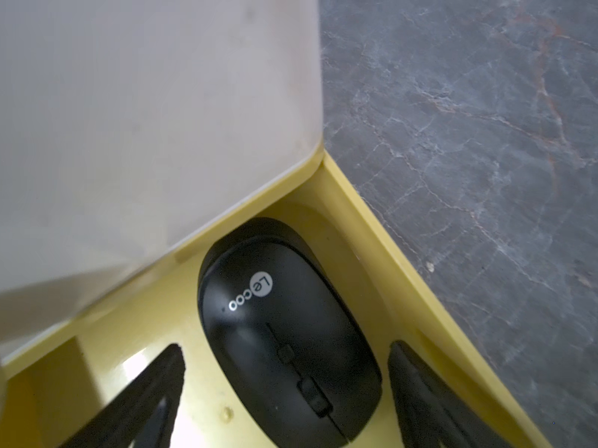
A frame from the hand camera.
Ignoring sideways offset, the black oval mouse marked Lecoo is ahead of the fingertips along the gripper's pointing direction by 0.6 cm.
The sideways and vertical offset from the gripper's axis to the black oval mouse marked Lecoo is 0.1 cm to the right and 0.6 cm up.
